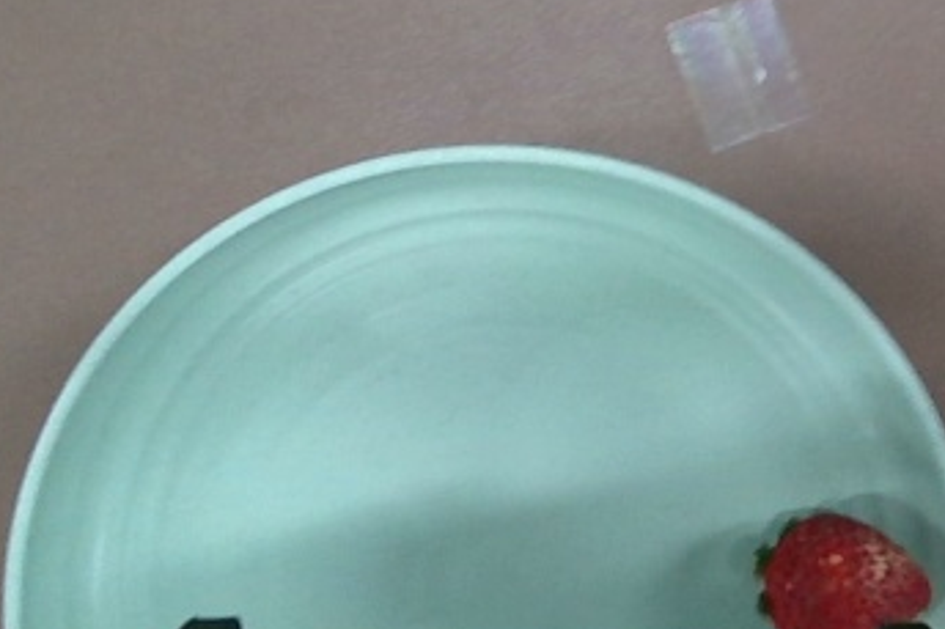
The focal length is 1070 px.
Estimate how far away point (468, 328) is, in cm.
23.3
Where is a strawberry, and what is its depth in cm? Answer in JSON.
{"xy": [836, 580], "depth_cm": 21.4}
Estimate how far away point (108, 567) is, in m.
0.226
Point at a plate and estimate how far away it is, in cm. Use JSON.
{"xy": [465, 421], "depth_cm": 23.5}
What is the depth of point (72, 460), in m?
0.215
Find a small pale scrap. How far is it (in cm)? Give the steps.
Position in the image: (734, 53)
Edge pixels: (717, 9), (761, 134)
Apparent span = sqrt((761 - 717)**2 + (134 - 9)**2) = 133 px
True span ~ 2.9 cm
Distance from the camera = focal length * true span / apparent span = 1070 * 2.9 / 133 = 23.3 cm
